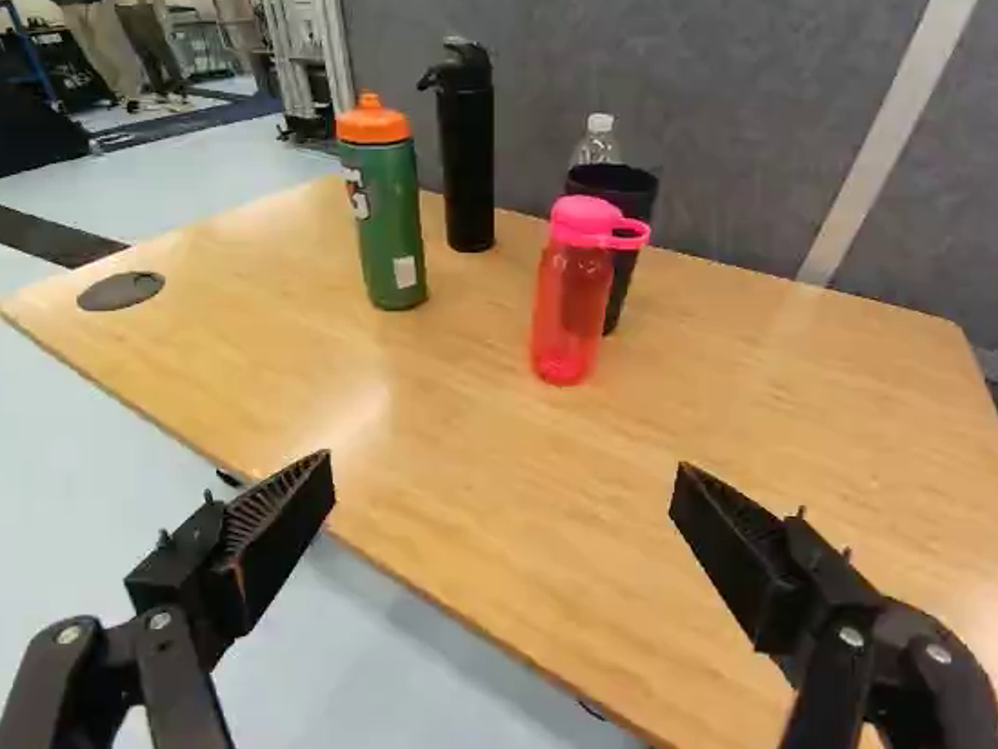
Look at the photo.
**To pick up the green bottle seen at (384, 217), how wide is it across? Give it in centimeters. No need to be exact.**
7 centimeters

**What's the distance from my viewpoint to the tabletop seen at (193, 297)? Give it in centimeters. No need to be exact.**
53 centimeters

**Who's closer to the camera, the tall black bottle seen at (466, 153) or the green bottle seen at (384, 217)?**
the green bottle

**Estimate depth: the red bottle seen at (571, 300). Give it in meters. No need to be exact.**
0.37 meters

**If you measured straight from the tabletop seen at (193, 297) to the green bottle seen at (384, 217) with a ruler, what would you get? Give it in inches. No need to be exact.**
11 inches

